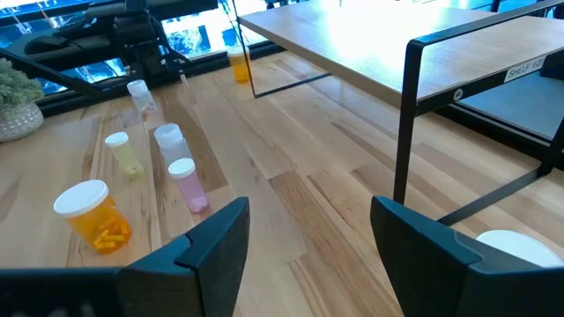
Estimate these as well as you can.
- distance camera the yellowish bottle @ 116,141
Use m. Roughly is fine. Reply in plain English.
- The scene depth at the yellowish bottle @ 116,141 is 0.36 meters.
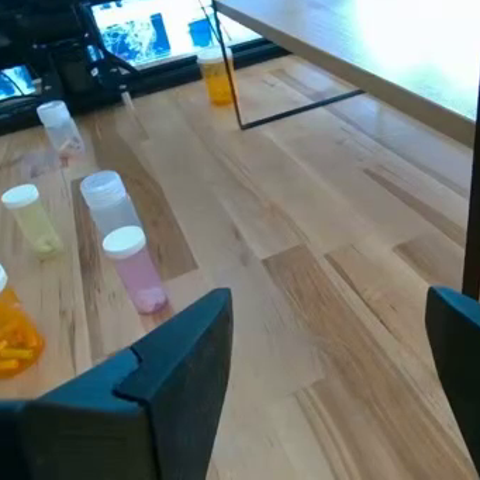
- distance camera the yellowish bottle @ 23,196
Use m. Roughly is fine. Reply in plain English.
- The scene depth at the yellowish bottle @ 23,196 is 0.36 meters.
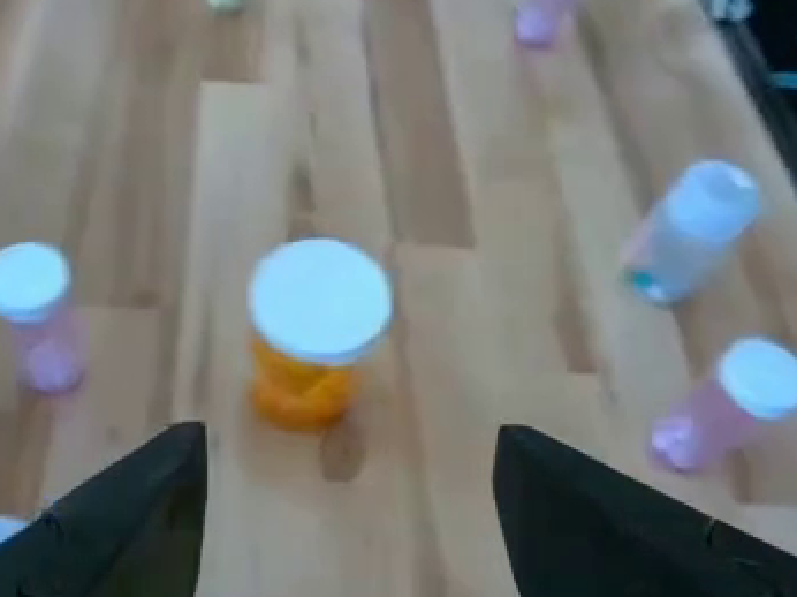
- distance camera the small pink bottle @ 749,395
Use m. Roughly is fine. Reply in plain English.
- The scene depth at the small pink bottle @ 749,395 is 0.24 meters.
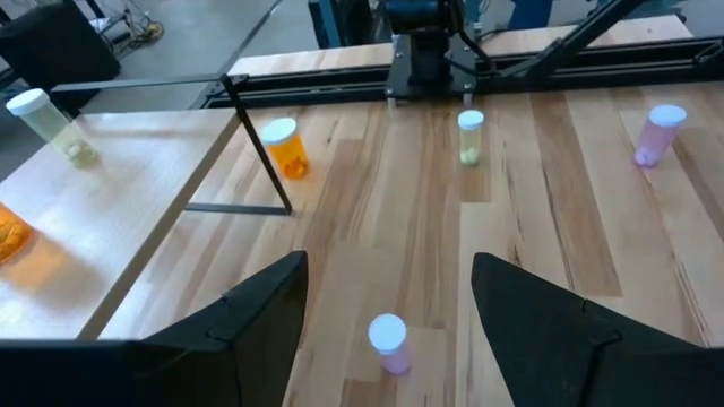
- distance camera the yellowish medicine bottle @ 279,136
Use m. Roughly is fine. Reply in plain English.
- The scene depth at the yellowish medicine bottle @ 279,136 is 0.43 meters.
